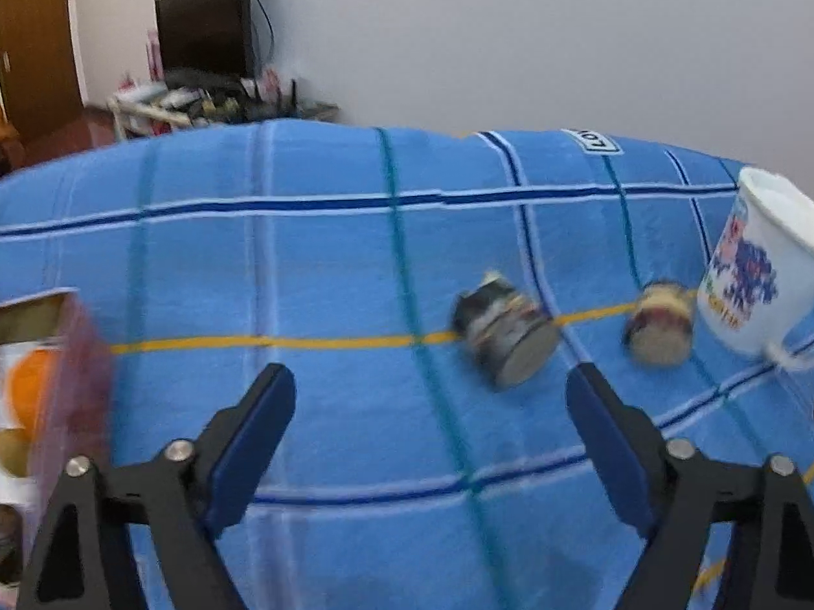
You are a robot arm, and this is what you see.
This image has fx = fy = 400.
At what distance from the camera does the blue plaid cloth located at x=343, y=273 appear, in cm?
20.8 centimeters
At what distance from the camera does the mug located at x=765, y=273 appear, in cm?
16.4 centimeters
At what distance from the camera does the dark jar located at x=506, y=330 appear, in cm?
16.4 centimeters
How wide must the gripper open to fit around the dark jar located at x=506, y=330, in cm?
3.9 centimeters
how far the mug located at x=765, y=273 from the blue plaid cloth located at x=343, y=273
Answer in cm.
23.9 centimeters
